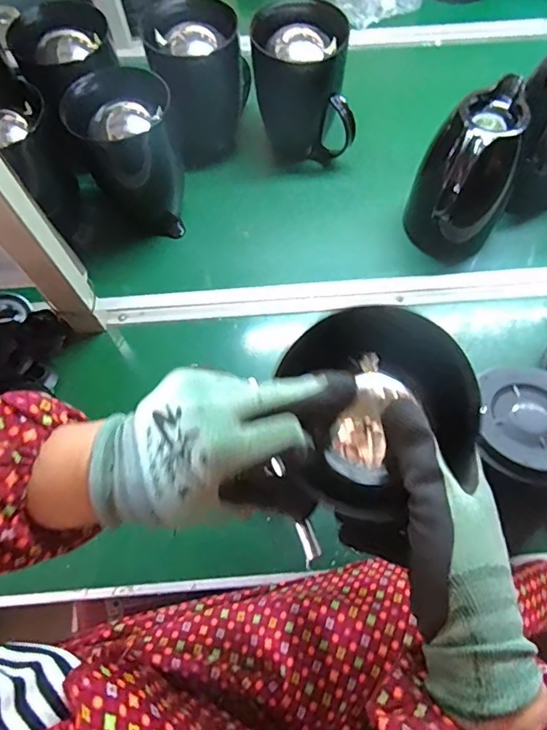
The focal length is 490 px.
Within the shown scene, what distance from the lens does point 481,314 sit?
0.663 m

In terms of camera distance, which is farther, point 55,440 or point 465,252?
point 465,252

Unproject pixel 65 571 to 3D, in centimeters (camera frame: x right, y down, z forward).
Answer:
(-23.2, 23.0, 56.0)

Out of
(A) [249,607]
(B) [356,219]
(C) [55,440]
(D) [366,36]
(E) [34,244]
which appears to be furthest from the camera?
(D) [366,36]

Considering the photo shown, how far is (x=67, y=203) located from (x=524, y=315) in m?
0.679

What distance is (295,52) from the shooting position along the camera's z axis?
2.137 feet

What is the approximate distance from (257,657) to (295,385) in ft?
0.864

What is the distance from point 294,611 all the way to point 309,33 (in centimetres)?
70.7

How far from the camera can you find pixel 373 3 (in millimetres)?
894

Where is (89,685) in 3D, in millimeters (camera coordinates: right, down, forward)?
(-95, 166, 262)

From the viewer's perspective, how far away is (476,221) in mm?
651

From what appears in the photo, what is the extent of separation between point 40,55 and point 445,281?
63.5 cm

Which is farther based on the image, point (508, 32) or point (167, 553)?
point (508, 32)

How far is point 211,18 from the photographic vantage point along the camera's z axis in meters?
0.681

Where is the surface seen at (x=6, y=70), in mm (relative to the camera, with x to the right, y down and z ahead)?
(-369, -408, 681)

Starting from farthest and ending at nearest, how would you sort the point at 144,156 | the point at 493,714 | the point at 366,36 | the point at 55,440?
the point at 366,36
the point at 144,156
the point at 55,440
the point at 493,714

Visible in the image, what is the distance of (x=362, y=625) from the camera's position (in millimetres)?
410

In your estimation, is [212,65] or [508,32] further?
[508,32]

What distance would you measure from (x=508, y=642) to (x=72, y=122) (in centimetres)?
69.0

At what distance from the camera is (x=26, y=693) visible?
246 millimetres

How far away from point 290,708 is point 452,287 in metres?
0.540

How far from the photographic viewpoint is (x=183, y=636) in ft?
1.428

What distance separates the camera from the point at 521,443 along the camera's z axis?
1.413ft
